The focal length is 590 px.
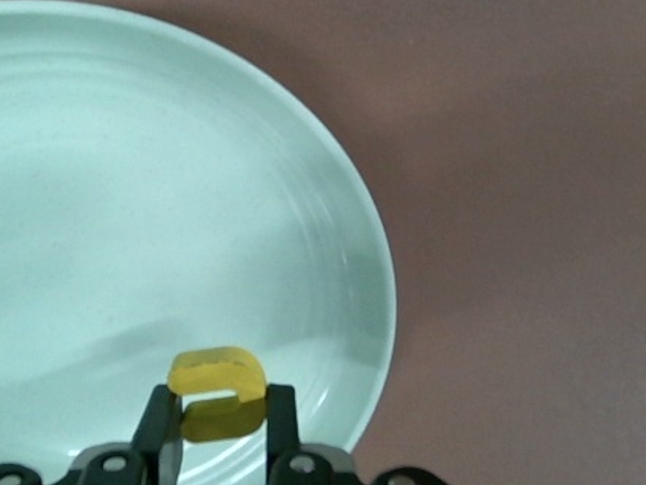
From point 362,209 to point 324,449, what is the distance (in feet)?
0.22

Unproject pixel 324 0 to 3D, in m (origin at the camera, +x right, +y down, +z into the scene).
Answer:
(0.000, -0.070, 0.167)

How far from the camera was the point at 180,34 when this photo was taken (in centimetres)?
13.7

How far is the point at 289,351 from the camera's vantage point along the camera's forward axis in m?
0.20

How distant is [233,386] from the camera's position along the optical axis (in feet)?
0.47

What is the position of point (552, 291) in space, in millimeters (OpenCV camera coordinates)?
(84, 18, 228)

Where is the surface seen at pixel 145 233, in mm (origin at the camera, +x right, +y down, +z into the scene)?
(-56, -3, 180)

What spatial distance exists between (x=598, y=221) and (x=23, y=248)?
0.20 m

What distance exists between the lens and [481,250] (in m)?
0.21

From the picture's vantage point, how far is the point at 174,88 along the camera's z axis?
0.518 ft

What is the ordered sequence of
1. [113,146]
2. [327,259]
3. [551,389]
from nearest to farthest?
[113,146]
[327,259]
[551,389]

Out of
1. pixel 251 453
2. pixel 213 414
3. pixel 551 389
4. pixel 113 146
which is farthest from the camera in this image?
pixel 551 389

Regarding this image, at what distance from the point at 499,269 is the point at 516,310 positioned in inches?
0.79

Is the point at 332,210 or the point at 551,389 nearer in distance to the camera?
the point at 332,210

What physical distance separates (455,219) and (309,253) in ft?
0.18

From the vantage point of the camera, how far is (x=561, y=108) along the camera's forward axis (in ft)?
0.65

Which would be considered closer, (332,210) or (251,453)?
(332,210)

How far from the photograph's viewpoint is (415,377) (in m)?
0.23

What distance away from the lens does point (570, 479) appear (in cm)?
27.2

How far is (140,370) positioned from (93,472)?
8.7 centimetres

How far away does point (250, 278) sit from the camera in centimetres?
19.4

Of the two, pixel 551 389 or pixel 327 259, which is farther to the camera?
pixel 551 389
